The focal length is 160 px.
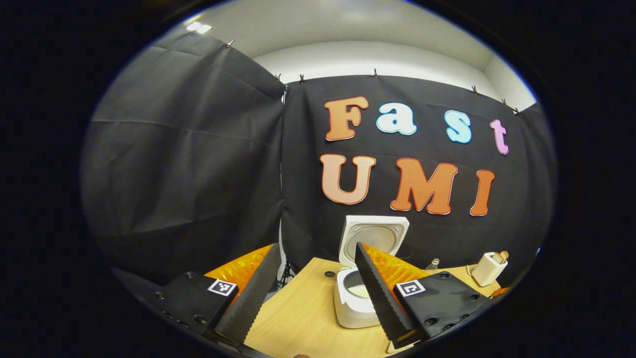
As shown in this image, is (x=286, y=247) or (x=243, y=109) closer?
(x=243, y=109)

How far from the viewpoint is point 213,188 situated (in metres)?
0.569

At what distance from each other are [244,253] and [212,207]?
372 mm

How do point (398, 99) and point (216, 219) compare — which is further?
point (398, 99)

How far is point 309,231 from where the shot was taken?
42.12 inches

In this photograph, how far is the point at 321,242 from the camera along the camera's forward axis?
3.322 ft

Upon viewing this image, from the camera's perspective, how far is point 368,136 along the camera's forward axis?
0.834 metres

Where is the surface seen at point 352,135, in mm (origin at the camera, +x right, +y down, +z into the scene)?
(201, -283, 874)

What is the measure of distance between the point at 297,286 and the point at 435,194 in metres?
0.847

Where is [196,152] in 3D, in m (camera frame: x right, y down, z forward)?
(-0.470, -0.115, 0.478)

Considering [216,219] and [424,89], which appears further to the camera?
[424,89]

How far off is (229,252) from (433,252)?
3.638 feet

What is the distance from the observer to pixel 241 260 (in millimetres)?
102

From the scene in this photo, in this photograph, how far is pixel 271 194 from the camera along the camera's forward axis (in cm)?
96.9

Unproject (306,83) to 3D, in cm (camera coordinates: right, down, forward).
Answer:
(-8.7, -81.5, 100.6)

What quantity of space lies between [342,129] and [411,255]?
3.083 feet

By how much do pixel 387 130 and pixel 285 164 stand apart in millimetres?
686

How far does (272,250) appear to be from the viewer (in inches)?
5.09

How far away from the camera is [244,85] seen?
65.1 cm

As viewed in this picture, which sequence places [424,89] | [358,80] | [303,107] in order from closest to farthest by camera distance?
[424,89], [358,80], [303,107]

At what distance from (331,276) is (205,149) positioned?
0.887 metres

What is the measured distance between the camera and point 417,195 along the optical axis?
708mm

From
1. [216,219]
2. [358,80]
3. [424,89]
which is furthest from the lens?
[358,80]
